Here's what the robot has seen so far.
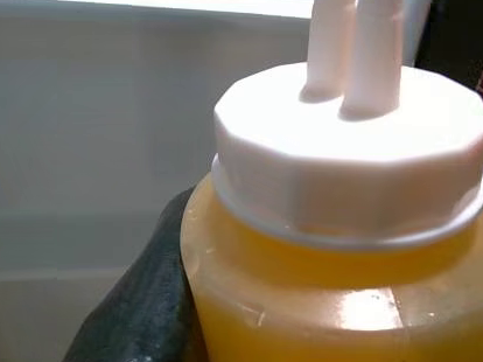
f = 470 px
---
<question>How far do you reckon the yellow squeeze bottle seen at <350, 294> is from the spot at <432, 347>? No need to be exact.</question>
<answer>11 millimeters.</answer>
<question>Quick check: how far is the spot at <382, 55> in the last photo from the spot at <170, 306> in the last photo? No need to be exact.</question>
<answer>42 millimeters.</answer>
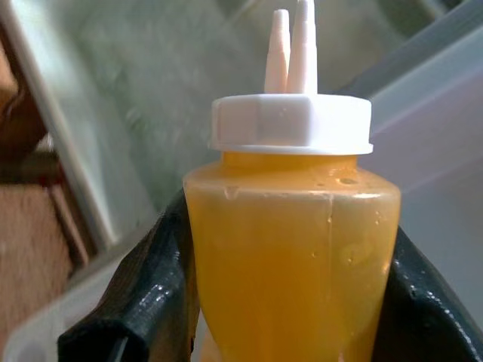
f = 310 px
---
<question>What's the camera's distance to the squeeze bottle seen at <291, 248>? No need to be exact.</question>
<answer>57 millimeters.</answer>
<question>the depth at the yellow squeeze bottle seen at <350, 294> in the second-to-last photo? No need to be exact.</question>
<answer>56 millimeters.</answer>
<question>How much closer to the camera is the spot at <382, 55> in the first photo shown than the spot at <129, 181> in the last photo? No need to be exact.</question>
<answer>334 millimeters.</answer>
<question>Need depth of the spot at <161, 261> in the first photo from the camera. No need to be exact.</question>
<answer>67 millimeters.</answer>
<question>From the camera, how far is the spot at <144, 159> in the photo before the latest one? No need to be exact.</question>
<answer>404 millimeters.</answer>
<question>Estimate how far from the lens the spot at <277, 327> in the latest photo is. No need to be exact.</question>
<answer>61 millimeters.</answer>
